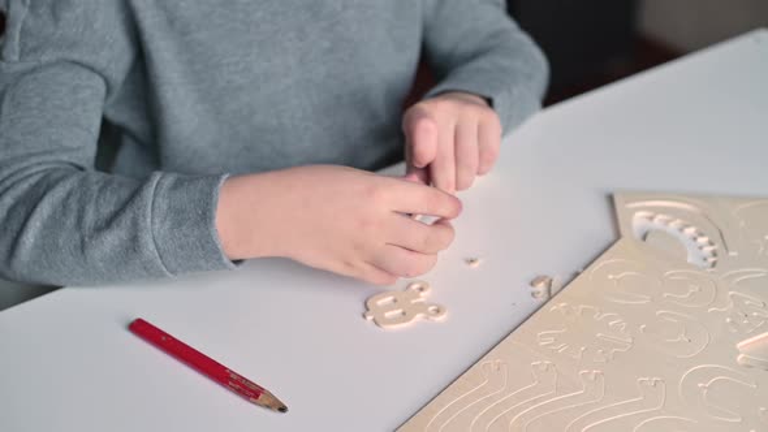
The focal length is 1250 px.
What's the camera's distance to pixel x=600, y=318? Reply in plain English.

Estimated at 71.9 cm.

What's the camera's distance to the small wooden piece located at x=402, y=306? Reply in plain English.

Estimated at 73.9 cm.

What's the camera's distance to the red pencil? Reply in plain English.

Estimated at 69.6 cm.

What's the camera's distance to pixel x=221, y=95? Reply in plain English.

Estimated at 92.0 cm.

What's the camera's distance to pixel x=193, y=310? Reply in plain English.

Estimated at 74.7 cm.

